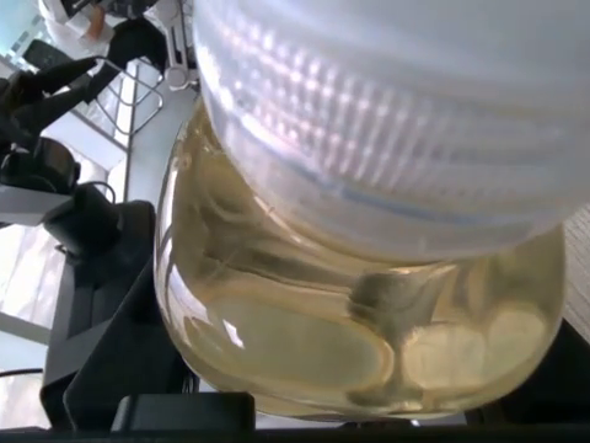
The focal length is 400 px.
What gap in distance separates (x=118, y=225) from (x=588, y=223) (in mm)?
524

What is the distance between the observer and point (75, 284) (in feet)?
1.69

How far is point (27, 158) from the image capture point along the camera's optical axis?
1.438 ft

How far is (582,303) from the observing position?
0.28 meters

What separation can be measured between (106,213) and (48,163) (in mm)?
100

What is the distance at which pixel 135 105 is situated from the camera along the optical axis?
10.695ft

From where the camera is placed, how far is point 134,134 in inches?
118.59

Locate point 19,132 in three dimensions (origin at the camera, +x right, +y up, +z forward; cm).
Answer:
(-28.1, 9.1, 39.4)

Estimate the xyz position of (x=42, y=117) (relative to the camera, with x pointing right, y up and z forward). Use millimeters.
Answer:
(-257, 106, 397)

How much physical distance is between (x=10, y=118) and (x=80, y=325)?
9.65 inches

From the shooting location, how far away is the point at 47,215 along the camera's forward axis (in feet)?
1.55

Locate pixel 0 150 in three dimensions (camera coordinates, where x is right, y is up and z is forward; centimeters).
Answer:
(-31.5, 7.6, 41.4)

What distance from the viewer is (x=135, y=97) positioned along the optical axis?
3.26 meters

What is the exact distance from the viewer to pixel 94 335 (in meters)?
0.45

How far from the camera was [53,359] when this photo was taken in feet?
1.45
